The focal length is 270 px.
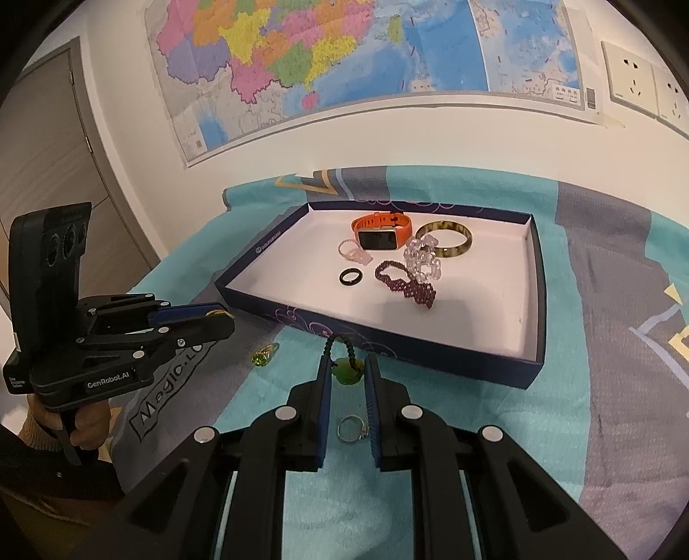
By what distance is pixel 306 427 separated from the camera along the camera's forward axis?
7.6 cm

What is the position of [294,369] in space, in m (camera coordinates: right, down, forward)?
(-0.039, 0.055, 0.196)

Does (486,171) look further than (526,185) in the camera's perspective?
Yes

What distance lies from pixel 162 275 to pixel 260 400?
1.200 ft

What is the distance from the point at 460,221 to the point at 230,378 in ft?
0.93

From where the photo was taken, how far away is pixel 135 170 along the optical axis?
0.82m

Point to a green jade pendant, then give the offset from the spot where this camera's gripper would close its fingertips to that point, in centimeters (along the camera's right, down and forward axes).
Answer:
(344, 371), offset (-0.2, 0.0, -0.1)

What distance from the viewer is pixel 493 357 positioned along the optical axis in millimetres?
129

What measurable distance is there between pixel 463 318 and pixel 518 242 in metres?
0.13

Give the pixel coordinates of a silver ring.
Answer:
(352, 427)

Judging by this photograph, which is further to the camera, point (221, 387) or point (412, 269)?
point (412, 269)

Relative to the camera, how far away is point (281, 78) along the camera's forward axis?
1.078ft

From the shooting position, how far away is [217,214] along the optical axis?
70.8 cm

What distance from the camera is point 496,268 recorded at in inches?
8.57

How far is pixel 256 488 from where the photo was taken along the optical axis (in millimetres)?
49

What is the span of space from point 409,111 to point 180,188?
31.00 inches

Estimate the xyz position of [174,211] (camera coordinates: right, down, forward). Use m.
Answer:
(-0.682, -0.344, 0.850)

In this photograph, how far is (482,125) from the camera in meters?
0.26

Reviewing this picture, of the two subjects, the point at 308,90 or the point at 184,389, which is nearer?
the point at 184,389
